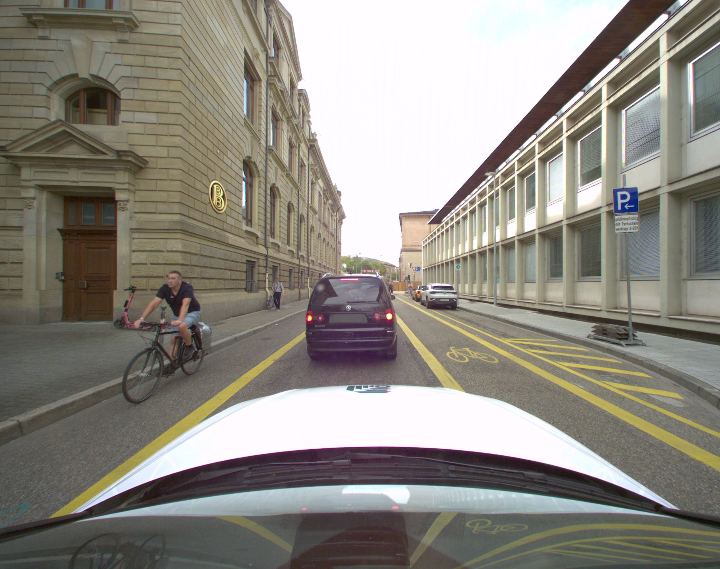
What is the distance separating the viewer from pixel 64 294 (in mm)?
8533

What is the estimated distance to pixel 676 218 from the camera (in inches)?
299

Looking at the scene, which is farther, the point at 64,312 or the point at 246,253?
the point at 246,253

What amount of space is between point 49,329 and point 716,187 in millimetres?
17714

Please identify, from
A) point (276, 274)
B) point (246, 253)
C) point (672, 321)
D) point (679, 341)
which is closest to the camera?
point (679, 341)

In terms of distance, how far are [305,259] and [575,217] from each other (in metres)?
20.0

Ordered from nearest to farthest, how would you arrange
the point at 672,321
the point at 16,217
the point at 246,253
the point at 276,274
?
the point at 672,321 → the point at 16,217 → the point at 246,253 → the point at 276,274

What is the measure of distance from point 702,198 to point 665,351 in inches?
178

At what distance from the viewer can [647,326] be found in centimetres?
834

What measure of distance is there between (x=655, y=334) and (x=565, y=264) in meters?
4.78

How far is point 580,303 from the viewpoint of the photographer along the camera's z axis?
11.2 metres

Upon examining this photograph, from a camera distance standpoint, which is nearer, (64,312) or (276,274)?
(64,312)

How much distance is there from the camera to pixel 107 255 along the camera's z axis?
28.4 feet

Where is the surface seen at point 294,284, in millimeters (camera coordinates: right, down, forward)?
(-5574, 164, 21387)

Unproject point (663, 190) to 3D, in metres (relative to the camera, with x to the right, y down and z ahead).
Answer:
(8.56, -2.61, 7.72)

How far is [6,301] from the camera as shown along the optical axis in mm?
7883

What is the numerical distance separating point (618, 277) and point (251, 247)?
1497 cm

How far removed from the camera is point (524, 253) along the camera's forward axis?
15.4 meters

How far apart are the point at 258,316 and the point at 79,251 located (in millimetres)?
6037

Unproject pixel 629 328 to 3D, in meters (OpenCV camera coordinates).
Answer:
(8.39, 1.41, 8.54)

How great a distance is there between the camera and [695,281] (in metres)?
7.19

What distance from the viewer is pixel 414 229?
211 feet

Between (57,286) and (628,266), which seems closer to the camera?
(57,286)
